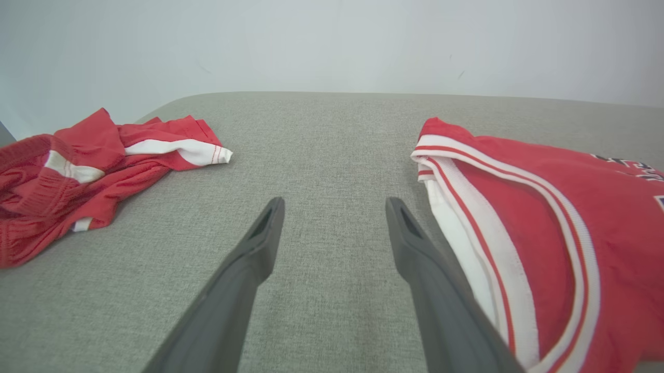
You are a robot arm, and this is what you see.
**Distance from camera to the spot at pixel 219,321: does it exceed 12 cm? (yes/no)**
no

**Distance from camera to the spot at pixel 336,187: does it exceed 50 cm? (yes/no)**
no

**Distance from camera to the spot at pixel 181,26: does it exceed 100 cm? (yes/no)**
no

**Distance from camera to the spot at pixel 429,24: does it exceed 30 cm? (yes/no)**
yes

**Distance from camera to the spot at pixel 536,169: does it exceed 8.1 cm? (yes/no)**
yes

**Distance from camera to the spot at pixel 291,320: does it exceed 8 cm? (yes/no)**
yes

